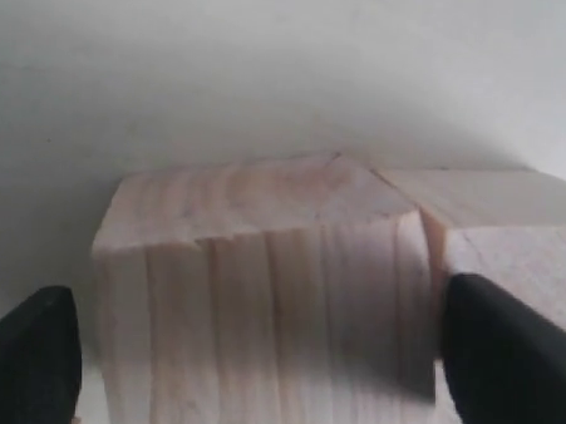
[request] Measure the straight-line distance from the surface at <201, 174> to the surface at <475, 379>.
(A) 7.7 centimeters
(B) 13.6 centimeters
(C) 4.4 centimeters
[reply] A
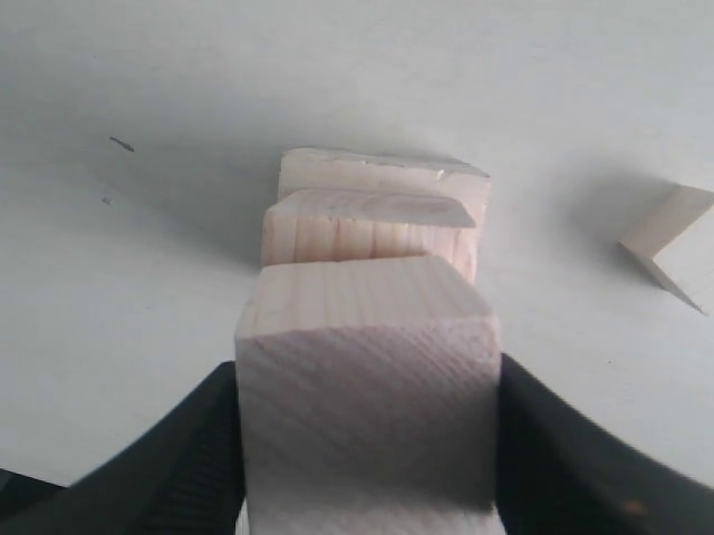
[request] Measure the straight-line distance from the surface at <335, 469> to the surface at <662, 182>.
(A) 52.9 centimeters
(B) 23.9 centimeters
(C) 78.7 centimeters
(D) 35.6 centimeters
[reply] B
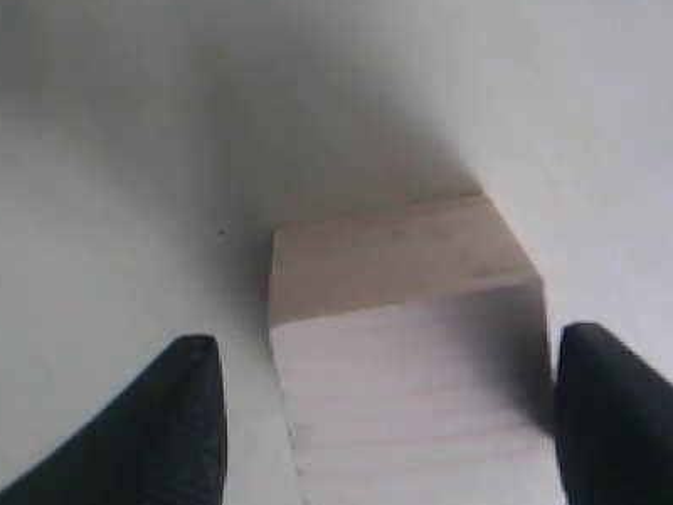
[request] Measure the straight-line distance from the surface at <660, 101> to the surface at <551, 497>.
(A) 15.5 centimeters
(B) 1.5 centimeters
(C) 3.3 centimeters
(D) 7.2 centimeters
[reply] D
